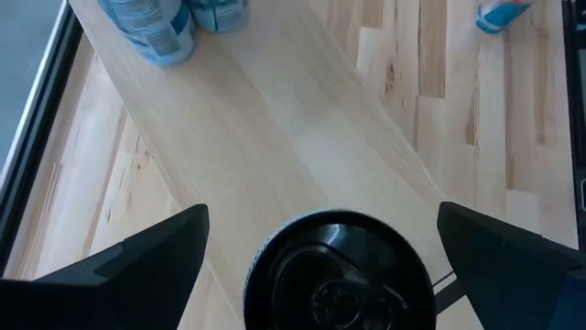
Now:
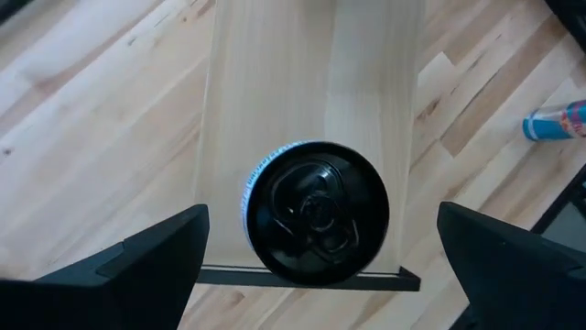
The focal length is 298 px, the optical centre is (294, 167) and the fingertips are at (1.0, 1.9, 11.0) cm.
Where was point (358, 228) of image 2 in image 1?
[396, 290]
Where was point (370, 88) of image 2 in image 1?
[324, 108]
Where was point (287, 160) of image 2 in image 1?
[266, 270]
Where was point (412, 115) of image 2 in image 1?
[378, 102]
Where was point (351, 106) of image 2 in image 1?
[319, 136]
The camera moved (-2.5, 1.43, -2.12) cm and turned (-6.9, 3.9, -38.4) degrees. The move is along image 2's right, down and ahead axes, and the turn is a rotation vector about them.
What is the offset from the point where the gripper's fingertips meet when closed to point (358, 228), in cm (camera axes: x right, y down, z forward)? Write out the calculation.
In image 1: (396, 290)
Lens distortion: small
With the camera's turn undone = (396, 290) rotated by (6.9, -3.9, 38.4) degrees = (290, 279)
Disparity in x = 290 - 358 = -68 px
Pixels from centre = 290 - 294 = -4 px
Depth = (focal length * move right - pixels from centre * move ahead) / disparity = (298 * (-2.5) - (-4) * (-2.12)) / (-68) = (-745 - 8.48) / (-68) = -753.48 / (-68) = 11.1 cm
Right of the camera = (x - centre x) * depth / focal length = (358 - 294) * 11.1 / 298 = 2.4 cm
Down from the camera = (y - centre y) * depth / focal length = (228 - 167) * 11.1 / 298 = 2.3 cm
Offset = (right, down, depth) - fingertips = (2.4, 2.3, 11.1) - (1.0, 1.9, 11.0) = (1.4, 0.4, 0.1) cm
Between the fingers? yes
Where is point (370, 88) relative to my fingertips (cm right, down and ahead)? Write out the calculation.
In image 1: (324, 108)
Lens distortion: small
With the camera's turn undone = (324, 108) rotated by (6.9, -3.9, 38.4) degrees = (348, 99)
Disparity in x = 348 - 370 = -22 px
Pixels from centre = 348 - 294 = 54 px
Depth = (focal length * move right - pixels from centre * move ahead) / disparity = (298 * (-2.5) - 54 * (-2.12)) / (-22) = (-745 - (-114.48)) / (-22) = -630.52 / (-22) = 28.7 cm
Right of the camera = (x - centre x) * depth / focal length = (370 - 294) * 28.7 / 298 = 7.3 cm
Down from the camera = (y - centre y) * depth / focal length = (88 - 167) * 28.7 / 298 = -7.6 cm
Offset = (right, down, depth) - fingertips = (7.3, -7.6, 28.7) - (1.0, 1.9, 11.0) = (6.3, -9.5, 17.7) cm
Between the fingers? no
